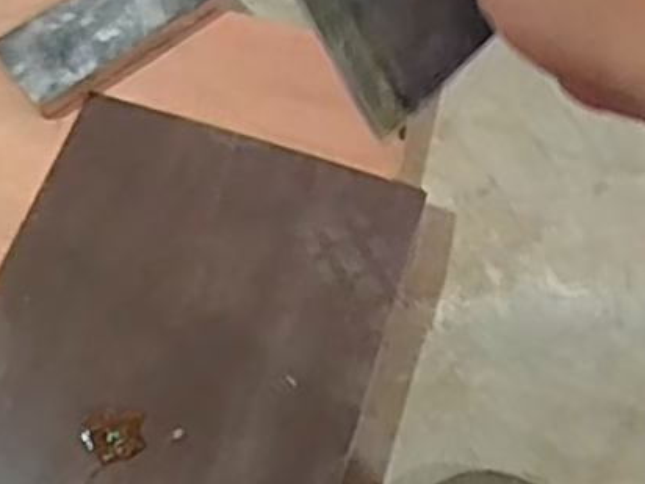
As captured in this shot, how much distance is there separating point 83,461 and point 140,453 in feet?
0.135

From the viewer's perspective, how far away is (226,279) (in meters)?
0.804

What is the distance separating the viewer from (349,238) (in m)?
0.834

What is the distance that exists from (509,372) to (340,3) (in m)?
0.480

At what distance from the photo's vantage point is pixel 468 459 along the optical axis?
2.629 feet

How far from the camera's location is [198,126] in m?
0.876

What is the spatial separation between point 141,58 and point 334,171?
0.205m

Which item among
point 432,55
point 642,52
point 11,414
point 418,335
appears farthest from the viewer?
point 418,335

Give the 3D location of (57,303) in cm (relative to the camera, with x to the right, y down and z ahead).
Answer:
(-20.7, 4.7, 78.4)

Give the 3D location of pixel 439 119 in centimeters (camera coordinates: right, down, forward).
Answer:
(10.9, -11.4, 93.3)

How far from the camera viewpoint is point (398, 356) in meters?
0.830

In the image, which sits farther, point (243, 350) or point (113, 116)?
point (113, 116)

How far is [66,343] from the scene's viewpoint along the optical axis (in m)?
0.768

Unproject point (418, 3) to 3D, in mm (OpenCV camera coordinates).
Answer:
(41, -101, 422)

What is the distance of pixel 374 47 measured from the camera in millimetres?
436

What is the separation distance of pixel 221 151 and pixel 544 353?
321 millimetres

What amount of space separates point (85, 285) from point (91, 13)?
0.269 m

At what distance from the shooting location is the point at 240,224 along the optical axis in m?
0.830

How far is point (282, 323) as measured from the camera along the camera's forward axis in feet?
2.601

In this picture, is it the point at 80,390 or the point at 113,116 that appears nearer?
the point at 80,390

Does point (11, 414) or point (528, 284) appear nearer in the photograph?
point (11, 414)

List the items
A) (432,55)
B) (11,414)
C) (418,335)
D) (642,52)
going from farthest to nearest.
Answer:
(418,335)
(11,414)
(432,55)
(642,52)

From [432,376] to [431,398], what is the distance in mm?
19
